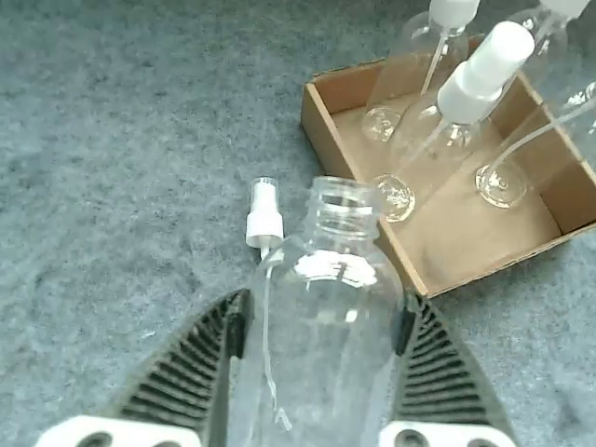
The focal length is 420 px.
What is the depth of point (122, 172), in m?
0.270
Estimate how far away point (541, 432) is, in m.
0.245
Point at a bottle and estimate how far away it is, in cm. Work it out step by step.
Location: (433, 140)
Opposite edges: (422, 97), (476, 140)
Apparent size = √((476 − 422)² + (140 − 97)²) = 69 px
Real size ≈ 3.5 cm
Distance from the camera = focal length × real size ÷ apparent size = 420 × 3.5 ÷ 69 = 21.3 cm
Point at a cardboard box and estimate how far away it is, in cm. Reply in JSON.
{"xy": [458, 239], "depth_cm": 28.6}
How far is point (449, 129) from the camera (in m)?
0.203
